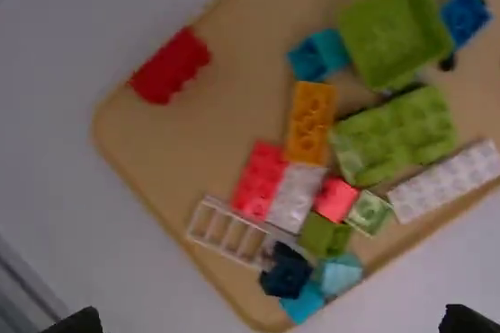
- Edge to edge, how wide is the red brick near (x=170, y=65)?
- approx. 3.1 cm
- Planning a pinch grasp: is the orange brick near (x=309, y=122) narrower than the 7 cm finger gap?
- yes
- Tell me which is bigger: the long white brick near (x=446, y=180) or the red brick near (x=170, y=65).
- the long white brick
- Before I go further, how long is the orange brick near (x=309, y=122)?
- approx. 6.4 cm
